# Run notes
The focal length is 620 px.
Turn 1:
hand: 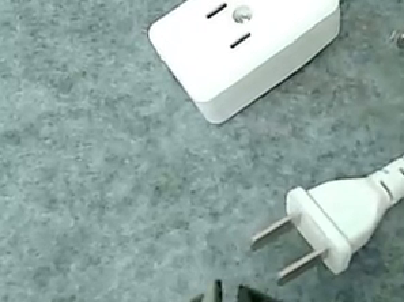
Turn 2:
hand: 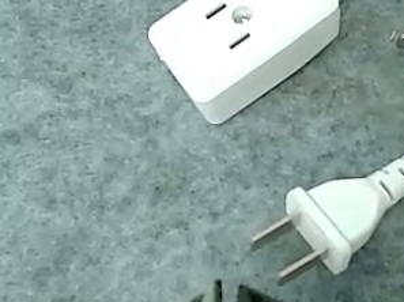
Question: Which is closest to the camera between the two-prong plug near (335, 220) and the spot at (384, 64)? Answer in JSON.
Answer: {"result": "two-prong plug near (335, 220)"}

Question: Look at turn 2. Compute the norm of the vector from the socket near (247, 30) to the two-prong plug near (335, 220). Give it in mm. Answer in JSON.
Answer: {"result_mm": 51}

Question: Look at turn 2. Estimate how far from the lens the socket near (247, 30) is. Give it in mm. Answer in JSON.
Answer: {"result_mm": 152}

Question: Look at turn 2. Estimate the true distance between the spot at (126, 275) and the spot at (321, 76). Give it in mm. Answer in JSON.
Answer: {"result_mm": 71}

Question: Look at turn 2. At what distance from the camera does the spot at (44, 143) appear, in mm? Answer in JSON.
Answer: {"result_mm": 165}

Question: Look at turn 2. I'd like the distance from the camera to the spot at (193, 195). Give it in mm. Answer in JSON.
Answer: {"result_mm": 155}

